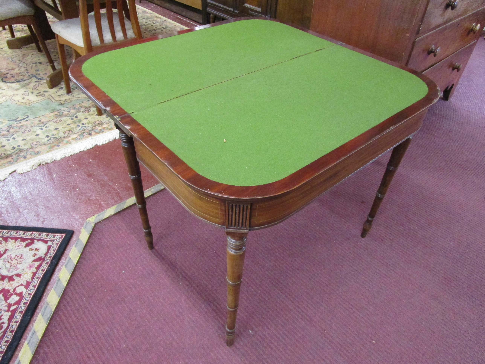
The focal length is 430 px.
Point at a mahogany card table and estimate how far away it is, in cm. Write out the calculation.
Position in the image: (252, 120)
Opposite edges: (72, 79), (421, 123)
Size in pixels = √((421 − 72)² + (123 − 79)²) = 352 px
True size ≈ 107.0 cm
Distance = focal length × true size / size in pixels = 430 × 107.0 / 352 = 130.7 cm
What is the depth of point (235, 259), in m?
1.210
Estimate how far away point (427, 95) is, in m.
1.388
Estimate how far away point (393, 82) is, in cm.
144.4
